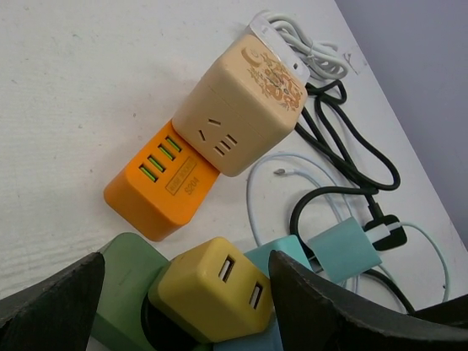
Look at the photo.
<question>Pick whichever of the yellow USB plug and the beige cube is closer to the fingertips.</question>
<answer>yellow USB plug</answer>
